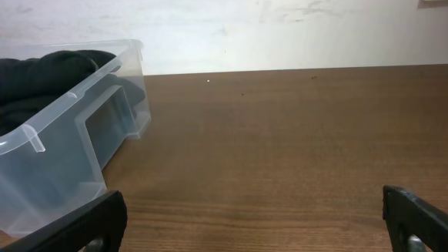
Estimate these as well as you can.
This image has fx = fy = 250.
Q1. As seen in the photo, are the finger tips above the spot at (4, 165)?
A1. no

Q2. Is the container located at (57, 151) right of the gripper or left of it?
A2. left

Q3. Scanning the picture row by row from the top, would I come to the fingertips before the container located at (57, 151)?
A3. no

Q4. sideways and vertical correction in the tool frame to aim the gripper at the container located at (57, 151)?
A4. left: 0.181m and down: 0.062m

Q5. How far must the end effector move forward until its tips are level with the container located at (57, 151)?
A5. approximately 0.128m

